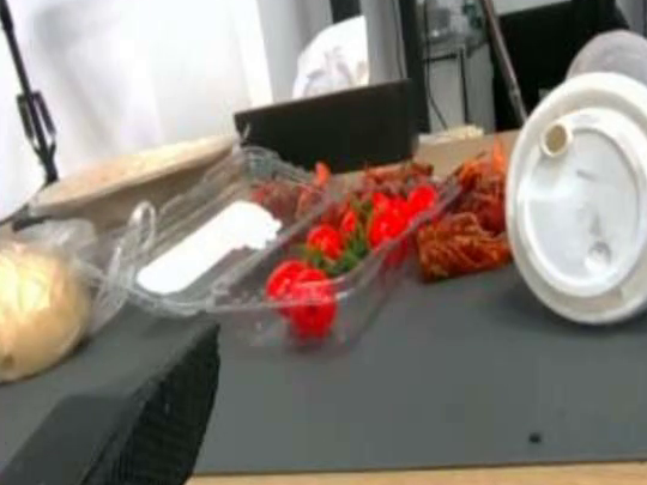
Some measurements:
which one is more distant pixel (264, 301) or the white lid at (600, 196)
=> Pixel (264, 301).
At what distance from the camera does the beige bun at (13, 304) appear?
=> 39.7 cm.
how far away is pixel (338, 211) from the camera in this shot
=> 47.5 cm.
So which is further, pixel (473, 78) or pixel (216, 14)?
=> Pixel (473, 78).
Find the depth of pixel (554, 373).
=> 25.3 cm.
distance from camera to pixel (133, 313)?
=> 45.8 cm.
Estimate the distance that separates the white lid at (600, 196) and the beige bun at (13, 304).
=> 35.3 cm.
How much is the distance from pixel (338, 211) to pixel (216, 14)?
=> 49.0 cm.
